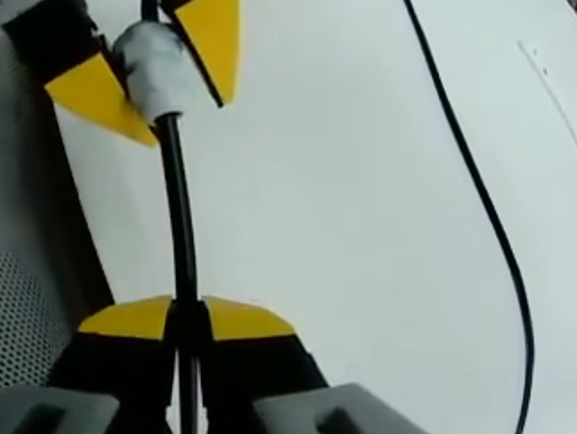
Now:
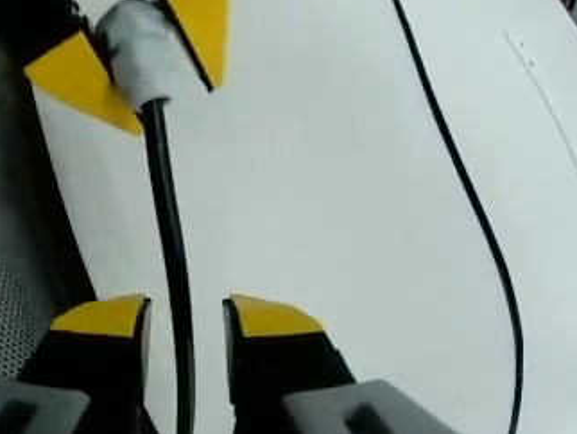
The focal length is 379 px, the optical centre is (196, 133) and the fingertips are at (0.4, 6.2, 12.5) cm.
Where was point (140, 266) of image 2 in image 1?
[156, 269]
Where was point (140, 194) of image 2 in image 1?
[156, 202]
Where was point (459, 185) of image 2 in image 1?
[474, 193]
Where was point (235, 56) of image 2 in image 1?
[247, 73]
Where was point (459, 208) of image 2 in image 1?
[473, 216]
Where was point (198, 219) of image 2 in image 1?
[213, 226]
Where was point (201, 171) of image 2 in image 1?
[214, 179]
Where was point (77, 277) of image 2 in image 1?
[95, 281]
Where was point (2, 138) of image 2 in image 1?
[20, 147]
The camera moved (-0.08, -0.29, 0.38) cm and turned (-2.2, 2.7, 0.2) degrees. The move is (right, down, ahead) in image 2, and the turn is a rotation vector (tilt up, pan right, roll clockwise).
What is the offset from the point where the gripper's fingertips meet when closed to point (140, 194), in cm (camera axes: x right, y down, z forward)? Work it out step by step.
Match in image 1: (156, 202)
Lens distortion: small
Corrected for the turn = (156, 202) rotated by (2.2, -2.7, -0.2) degrees = (138, 188)
Disparity in y = 188 - 194 = -6 px, too small to triangulate
Depth by eye ≈ 21.0 cm
Right of the camera = (x - centre x) · depth / focal length = (140 - 196) · 21.0 / 379 = -3.1 cm
Down from the camera = (y - centre y) · depth / focal length = (194 - 133) · 21.0 / 379 = 3.4 cm
From the fingertips = (right, down, depth) - fingertips = (-3.1, 3.4, 21.0) - (0.4, 6.2, 12.5) = (-3.5, -2.8, 8.5) cm
Would closing now pinch that exact spot? no
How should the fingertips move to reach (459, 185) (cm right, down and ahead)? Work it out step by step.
Match in image 1: (474, 193)
Lens distortion: too large to triangulate
Depth by eye ≈ 25.6 cm
Right of the camera ≈ 21.8 cm
Down from the camera ≈ 4.3 cm
From the fingertips = (right, down, depth) - fingertips = (21.8, 4.3, 25.6) - (0.4, 6.2, 12.5) = (21.4, -1.9, 13.1) cm
Would closing now pinch that exact spot? no
